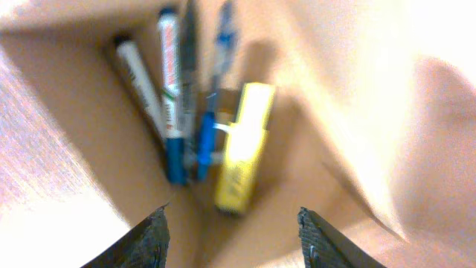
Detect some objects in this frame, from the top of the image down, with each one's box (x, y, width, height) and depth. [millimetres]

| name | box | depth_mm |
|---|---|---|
| blue pen | [197, 1, 40, 180] | 203 |
| blue pen | [157, 8, 30, 177] | 191 |
| white marker | [157, 9, 26, 129] | 191 |
| white marker | [115, 37, 51, 110] | 196 |
| yellow block | [215, 83, 60, 131] | 201 |

